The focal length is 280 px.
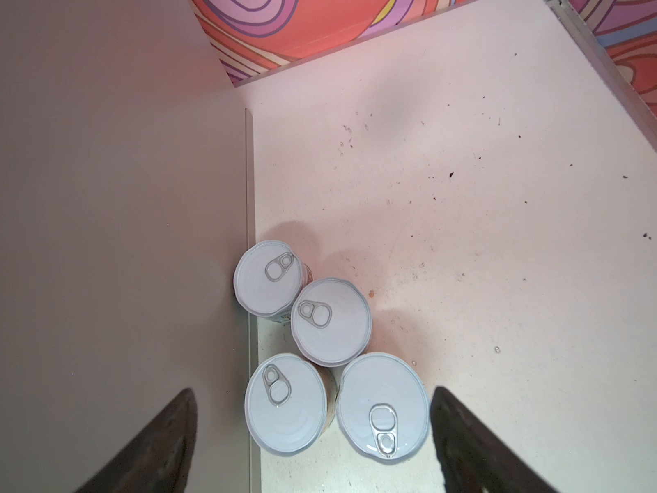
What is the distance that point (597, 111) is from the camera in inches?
13.47

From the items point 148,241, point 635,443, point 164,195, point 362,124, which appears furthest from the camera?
point 362,124

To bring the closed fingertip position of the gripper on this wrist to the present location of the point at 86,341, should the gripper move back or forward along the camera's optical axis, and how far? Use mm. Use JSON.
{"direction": "forward", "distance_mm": 37}

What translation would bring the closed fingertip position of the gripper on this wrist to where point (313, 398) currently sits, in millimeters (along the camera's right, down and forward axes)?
(-6, 72, 142)

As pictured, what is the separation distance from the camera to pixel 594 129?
0.34 metres

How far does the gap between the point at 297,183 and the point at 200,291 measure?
0.20m

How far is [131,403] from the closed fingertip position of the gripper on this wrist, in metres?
0.12

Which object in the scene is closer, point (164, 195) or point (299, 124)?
point (164, 195)

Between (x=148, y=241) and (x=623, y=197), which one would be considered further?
(x=623, y=197)

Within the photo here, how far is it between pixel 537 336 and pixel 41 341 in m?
0.36

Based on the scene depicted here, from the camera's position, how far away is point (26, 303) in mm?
107

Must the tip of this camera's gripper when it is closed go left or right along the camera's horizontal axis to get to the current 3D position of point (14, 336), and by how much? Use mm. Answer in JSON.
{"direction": "left", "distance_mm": 118}

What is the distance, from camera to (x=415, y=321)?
300 millimetres

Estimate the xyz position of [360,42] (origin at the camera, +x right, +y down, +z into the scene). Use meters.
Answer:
(0.051, -0.312, 0.456)

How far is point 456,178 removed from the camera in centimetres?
34.6

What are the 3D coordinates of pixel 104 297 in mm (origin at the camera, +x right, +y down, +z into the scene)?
(-125, 26, 145)

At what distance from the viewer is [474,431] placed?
0.07 m

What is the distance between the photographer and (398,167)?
36.6 centimetres

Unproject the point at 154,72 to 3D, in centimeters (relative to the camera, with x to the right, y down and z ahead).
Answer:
(-14.6, -13.7, 22.1)

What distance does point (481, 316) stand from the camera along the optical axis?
291 millimetres

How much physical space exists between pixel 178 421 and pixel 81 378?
0.302ft

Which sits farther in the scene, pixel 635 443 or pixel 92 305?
pixel 635 443

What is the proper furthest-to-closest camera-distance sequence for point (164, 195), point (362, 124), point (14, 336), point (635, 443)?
point (362, 124) → point (635, 443) → point (164, 195) → point (14, 336)

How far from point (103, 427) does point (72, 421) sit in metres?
0.02

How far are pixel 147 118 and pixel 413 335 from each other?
0.30 m

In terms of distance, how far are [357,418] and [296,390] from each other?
0.179 ft

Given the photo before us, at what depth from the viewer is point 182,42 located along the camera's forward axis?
0.27 m
